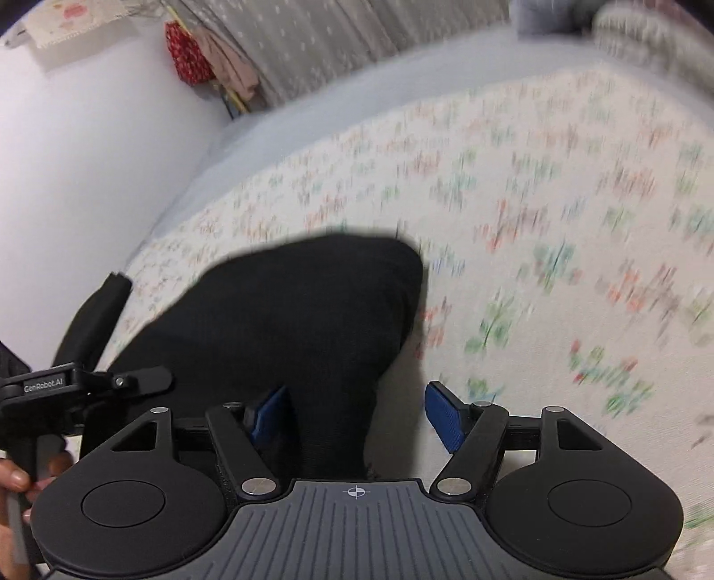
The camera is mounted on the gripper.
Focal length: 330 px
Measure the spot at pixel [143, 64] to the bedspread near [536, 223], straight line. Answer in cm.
Estimated: 255.9 centimetres.
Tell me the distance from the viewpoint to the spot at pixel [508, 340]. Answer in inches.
Somewhere near 6.8 inches.
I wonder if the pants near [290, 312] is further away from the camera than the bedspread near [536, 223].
no
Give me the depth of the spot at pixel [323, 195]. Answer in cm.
It's about 40.2 centimetres away.
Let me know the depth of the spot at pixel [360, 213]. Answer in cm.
32.9 centimetres, roughly.
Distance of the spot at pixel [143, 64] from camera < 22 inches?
no
